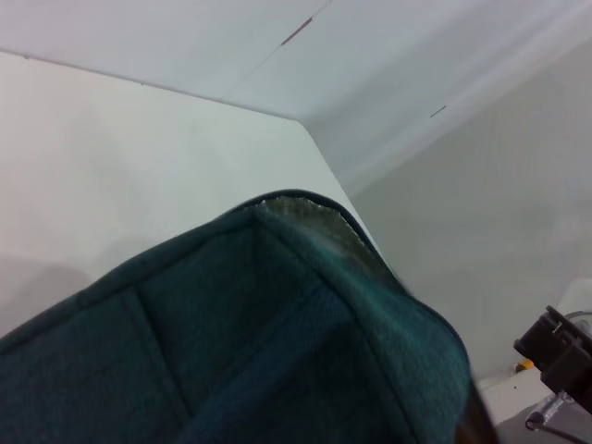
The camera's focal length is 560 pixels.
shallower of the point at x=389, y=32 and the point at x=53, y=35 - the point at x=53, y=35
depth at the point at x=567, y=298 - 1.48 metres
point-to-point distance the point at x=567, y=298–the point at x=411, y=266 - 0.40 metres
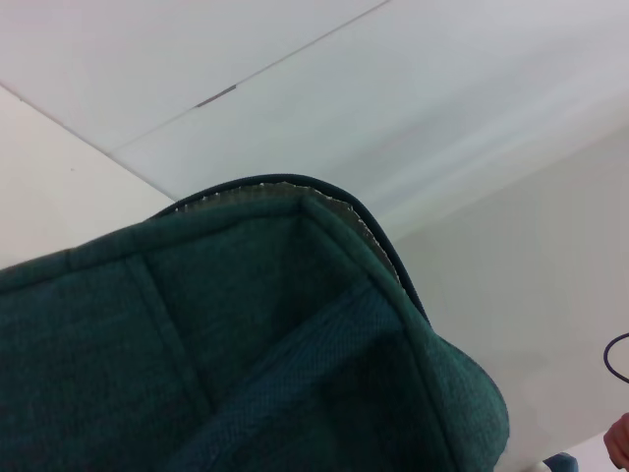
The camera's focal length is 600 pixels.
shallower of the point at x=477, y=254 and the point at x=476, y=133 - the point at x=476, y=133
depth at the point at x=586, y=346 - 1.48 metres
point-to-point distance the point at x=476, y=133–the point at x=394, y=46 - 0.44 metres
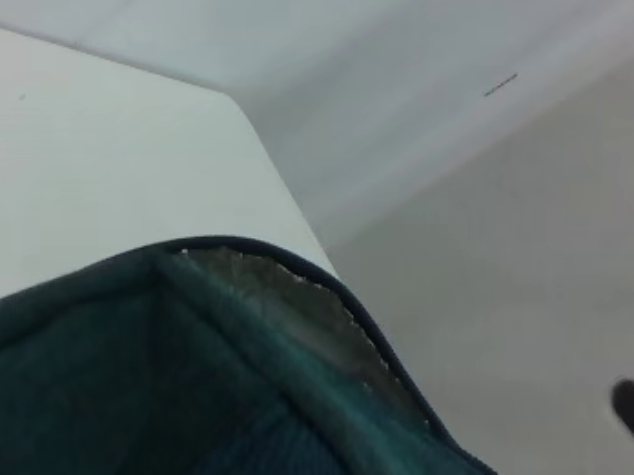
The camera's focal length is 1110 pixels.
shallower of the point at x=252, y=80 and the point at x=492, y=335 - the point at x=252, y=80
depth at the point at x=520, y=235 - 1.56 metres
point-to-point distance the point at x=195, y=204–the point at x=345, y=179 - 0.60 metres
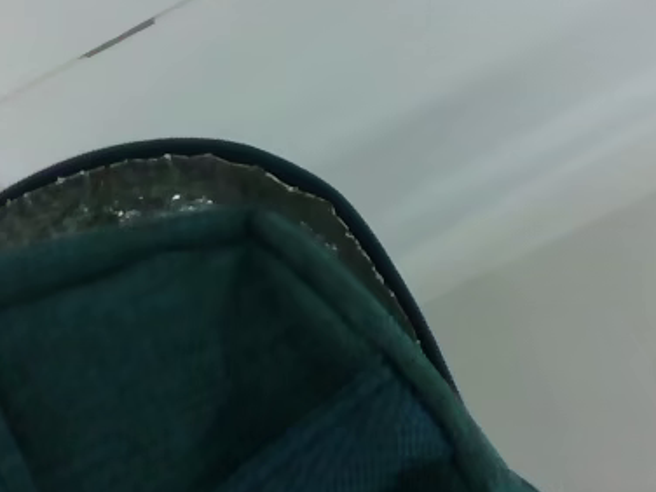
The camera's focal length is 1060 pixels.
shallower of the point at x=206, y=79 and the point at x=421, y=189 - the point at x=206, y=79
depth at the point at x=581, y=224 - 1.54 metres
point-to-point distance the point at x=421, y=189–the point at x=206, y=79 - 0.43 metres
